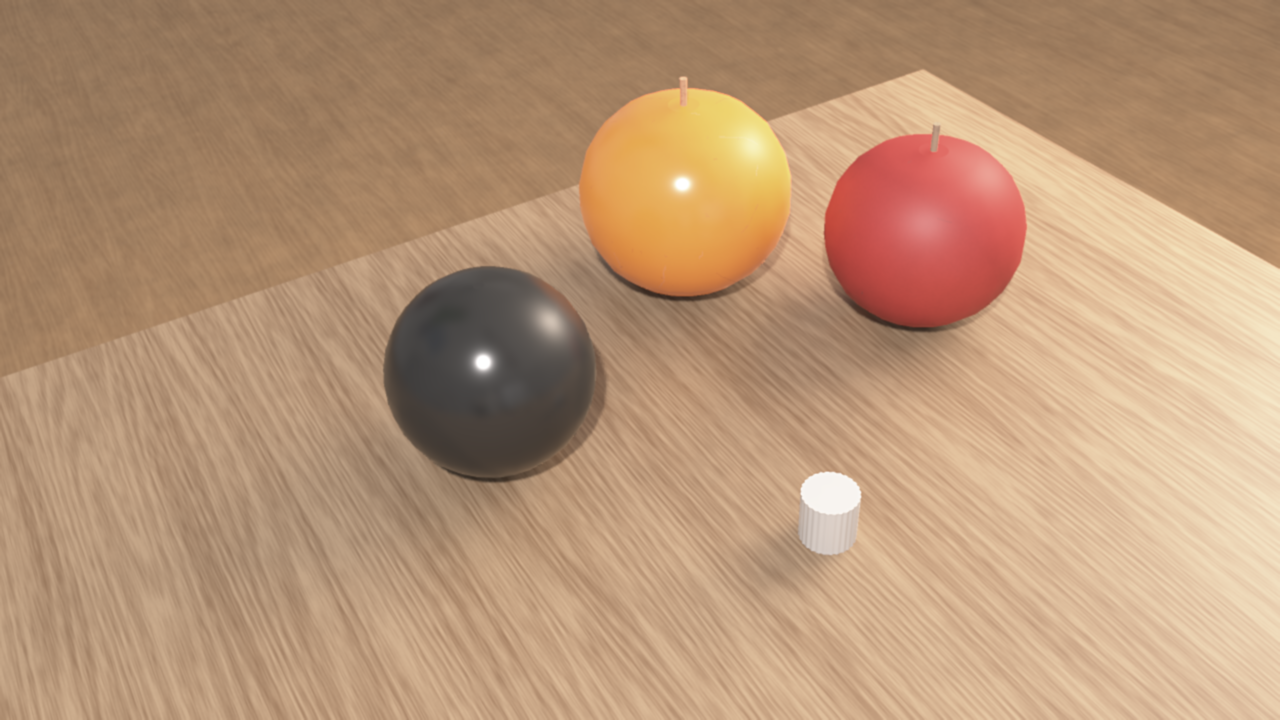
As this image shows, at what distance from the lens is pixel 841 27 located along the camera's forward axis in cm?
222.9

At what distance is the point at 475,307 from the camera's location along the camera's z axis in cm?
37.0

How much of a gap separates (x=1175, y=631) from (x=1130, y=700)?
0.03 metres

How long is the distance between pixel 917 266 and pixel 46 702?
0.29 metres

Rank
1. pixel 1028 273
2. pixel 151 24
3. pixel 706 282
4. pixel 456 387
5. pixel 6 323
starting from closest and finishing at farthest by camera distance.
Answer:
pixel 456 387 → pixel 706 282 → pixel 1028 273 → pixel 6 323 → pixel 151 24

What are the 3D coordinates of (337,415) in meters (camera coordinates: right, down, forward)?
(-0.105, 0.019, 0.435)

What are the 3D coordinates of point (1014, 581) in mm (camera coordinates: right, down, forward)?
(109, 65, 367)

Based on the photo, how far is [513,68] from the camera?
2148mm

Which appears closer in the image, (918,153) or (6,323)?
(918,153)

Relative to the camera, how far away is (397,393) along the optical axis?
37.7 centimetres

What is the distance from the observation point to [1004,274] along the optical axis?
17.03 inches

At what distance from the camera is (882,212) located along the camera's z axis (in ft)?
1.39

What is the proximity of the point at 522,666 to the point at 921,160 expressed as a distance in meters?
0.21

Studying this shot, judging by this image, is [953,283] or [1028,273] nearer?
[953,283]

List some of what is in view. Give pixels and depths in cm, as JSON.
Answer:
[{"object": "cap", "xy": [829, 513], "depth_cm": 36.7}]

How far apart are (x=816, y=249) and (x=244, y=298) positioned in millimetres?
226

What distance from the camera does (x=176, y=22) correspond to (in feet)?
7.69

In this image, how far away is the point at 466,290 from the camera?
37.5 cm
